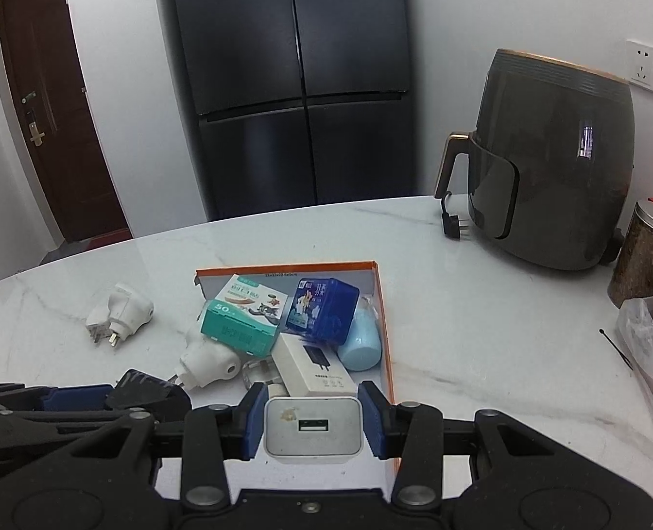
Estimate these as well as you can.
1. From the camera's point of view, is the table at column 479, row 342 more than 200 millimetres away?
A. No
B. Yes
B
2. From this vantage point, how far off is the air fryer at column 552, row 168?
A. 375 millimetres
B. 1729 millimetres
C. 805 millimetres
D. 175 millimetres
A
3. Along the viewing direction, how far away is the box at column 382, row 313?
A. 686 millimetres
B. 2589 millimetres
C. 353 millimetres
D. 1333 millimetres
C
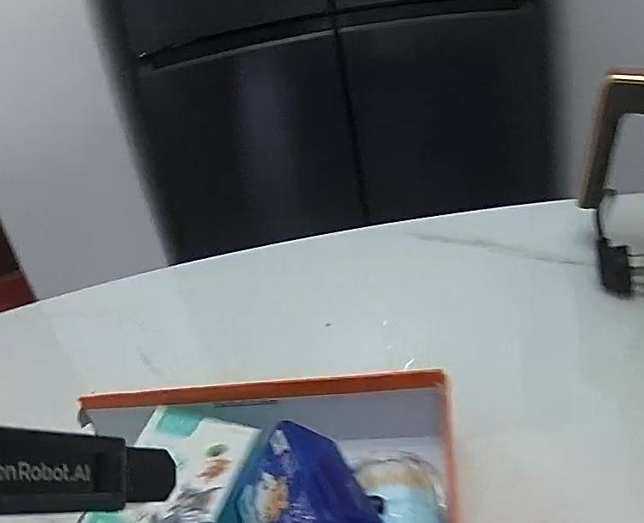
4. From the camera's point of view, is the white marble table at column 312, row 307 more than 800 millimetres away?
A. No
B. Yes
A
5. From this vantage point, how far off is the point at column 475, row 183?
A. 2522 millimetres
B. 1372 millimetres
B
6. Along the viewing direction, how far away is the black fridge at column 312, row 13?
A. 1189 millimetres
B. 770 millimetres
A
